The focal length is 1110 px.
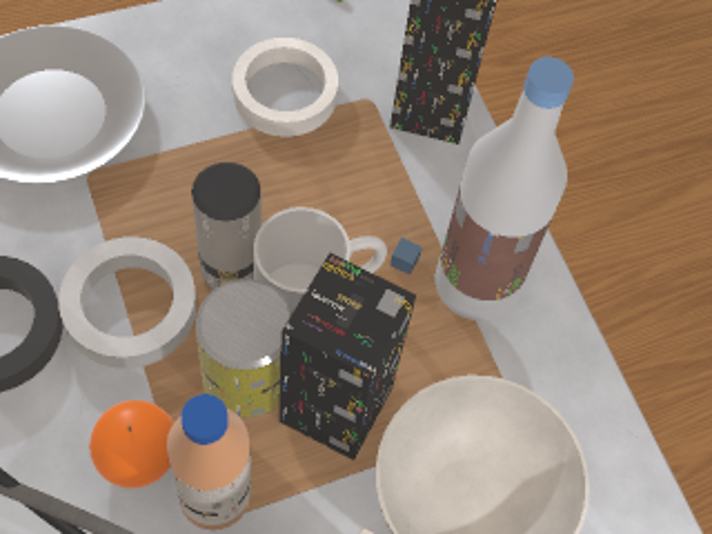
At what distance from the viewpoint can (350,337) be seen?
2.489 ft

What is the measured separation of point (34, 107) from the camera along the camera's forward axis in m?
1.039

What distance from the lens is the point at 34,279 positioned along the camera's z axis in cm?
93.6

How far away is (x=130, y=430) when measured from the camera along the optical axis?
83.8 cm

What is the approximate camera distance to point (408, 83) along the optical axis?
99.4 centimetres

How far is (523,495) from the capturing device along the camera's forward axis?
2.937ft

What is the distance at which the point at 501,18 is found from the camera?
203.2cm

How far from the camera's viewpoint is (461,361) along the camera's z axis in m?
0.952
